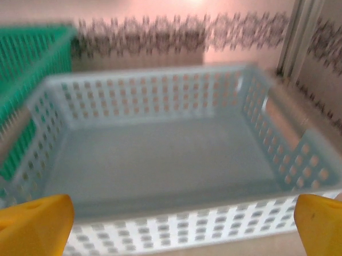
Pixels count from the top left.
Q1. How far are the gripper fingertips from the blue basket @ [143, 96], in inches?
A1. 9.7

